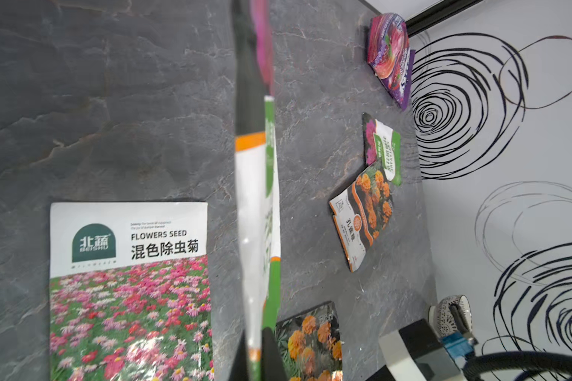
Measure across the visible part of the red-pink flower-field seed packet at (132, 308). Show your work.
Actual size ≈ 11.1 cm
Edges: (50, 309), (210, 308)
Size in the image = √((210 − 50)² + (309 − 308)²) = 160 px
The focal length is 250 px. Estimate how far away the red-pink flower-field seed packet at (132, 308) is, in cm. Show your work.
Distance = focal length × actual size ÷ size in the image = 250 × 11.1 ÷ 160 = 17.3 cm
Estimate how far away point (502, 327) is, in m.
0.568
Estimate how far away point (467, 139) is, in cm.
58.6
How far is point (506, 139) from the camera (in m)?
0.538
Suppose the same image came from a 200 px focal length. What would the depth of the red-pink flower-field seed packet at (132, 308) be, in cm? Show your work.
Distance = focal length × actual size ÷ size in the image = 200 × 11.1 ÷ 160 = 13.9 cm
